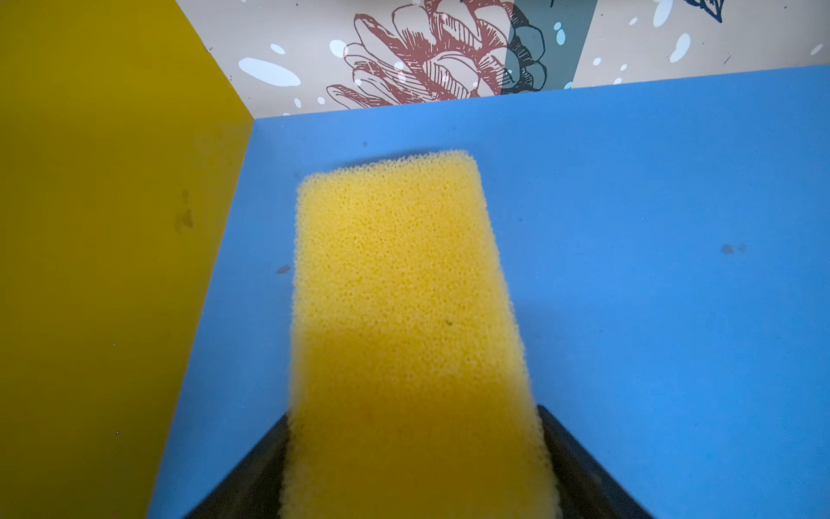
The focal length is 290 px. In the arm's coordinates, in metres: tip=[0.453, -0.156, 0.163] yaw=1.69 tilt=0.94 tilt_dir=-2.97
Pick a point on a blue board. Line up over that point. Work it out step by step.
Blue board: pixel (629, 270)
Spot straight below the gripper: (413, 418)
Offset right in the image: about 0.086 m
Offset up in the image: about 0.048 m
Image right, in the arm's axes = (cos(yaw), sin(yaw)) = (cos(1.69), sin(1.69)) = (-0.119, 0.993)
Image up, in the arm's axes = (-sin(yaw), cos(yaw)) = (-0.993, -0.119)
Move = offset right * image right + offset up * image up = 0.086 * (-0.119, 0.993) + 0.048 * (-0.993, -0.119) = (-0.058, 0.080) m
Goal = tip + move = (0.453, -0.156) + (-0.058, 0.080) = (0.395, -0.076) m
Length of the move = sqrt((-0.058)^2 + 0.080^2) = 0.099 m
Lined up before moving (within 0.02 m)? 0.099 >= 0.02, so no
